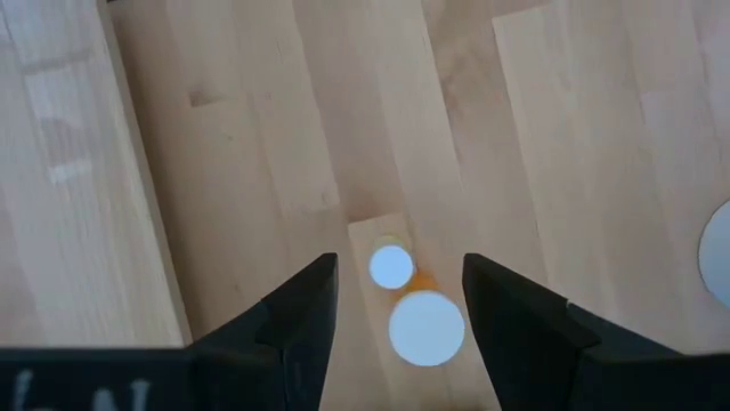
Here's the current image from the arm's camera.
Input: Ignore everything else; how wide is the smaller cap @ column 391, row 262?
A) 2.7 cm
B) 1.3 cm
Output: A)
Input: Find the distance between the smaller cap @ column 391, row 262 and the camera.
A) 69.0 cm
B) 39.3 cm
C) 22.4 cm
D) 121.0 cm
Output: C)
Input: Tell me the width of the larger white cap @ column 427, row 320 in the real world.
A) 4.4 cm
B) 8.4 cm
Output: A)
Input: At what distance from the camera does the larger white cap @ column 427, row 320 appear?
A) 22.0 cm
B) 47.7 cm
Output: A)
